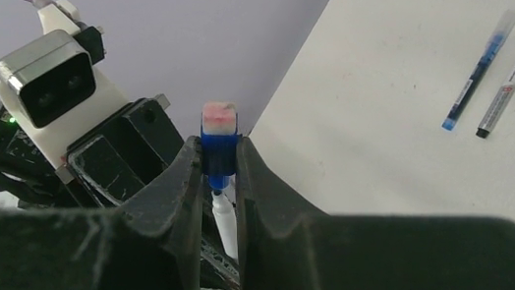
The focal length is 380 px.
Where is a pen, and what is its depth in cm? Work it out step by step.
Position in the image: (508, 21)
Edge pixels: (446, 129), (514, 10)
Apparent span = √((514 − 446)² + (129 − 10)²) = 137 px
Physical span ≈ 14.6 cm
Distance = focal length × physical span / apparent span = 380 × 14.6 / 137 = 40.5 cm
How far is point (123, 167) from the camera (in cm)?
21.0
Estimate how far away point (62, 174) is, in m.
0.214
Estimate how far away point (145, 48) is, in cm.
72.7
